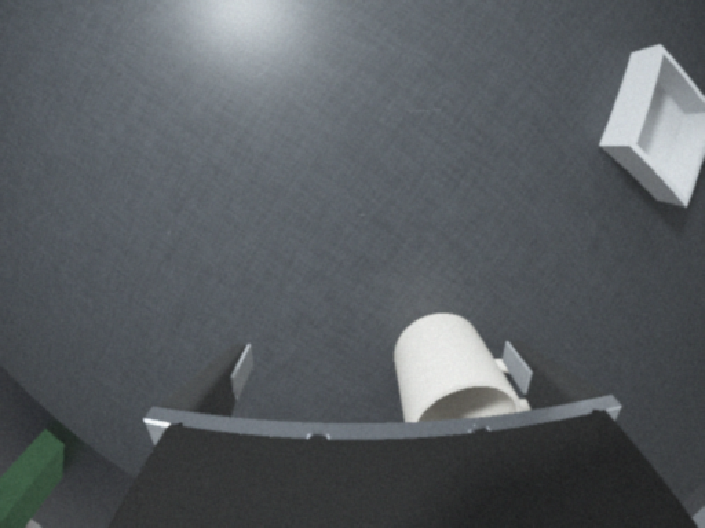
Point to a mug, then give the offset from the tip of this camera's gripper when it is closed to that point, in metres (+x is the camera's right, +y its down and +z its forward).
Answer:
[449,366], offset (0.044, 0.024, 0.064)

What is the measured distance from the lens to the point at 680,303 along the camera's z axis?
24.4 centimetres

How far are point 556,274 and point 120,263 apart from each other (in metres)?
0.344

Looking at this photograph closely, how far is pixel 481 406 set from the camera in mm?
218

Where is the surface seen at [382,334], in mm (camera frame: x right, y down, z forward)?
(22, 52, 252)

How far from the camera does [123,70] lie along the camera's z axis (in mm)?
196

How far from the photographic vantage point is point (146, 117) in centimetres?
20.8

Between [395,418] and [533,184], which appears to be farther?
[395,418]

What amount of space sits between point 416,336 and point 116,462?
1.306 feet

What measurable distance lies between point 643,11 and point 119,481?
90.55 inches

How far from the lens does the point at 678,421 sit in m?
0.295

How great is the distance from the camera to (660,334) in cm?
25.4

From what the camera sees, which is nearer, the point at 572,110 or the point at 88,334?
the point at 572,110

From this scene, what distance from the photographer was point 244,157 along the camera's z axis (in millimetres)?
217

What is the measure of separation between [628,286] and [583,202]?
0.097 m

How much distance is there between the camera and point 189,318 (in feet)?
0.826

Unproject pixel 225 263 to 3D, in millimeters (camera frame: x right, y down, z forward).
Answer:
(-91, 0, 238)

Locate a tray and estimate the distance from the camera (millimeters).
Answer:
[663,125], 196 millimeters
